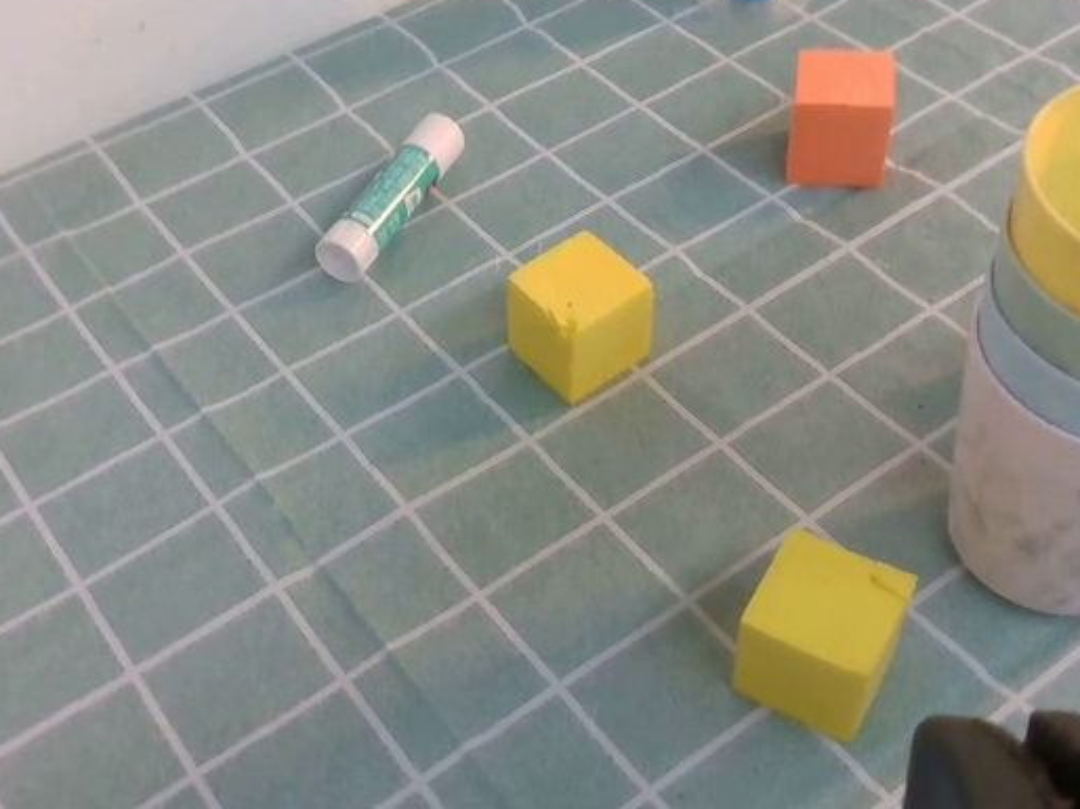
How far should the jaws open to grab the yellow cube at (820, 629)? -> Somewhere near 3.7 cm.
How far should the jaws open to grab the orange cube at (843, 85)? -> Somewhere near 3.5 cm.
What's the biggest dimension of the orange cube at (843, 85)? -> That's around 5.0 cm.
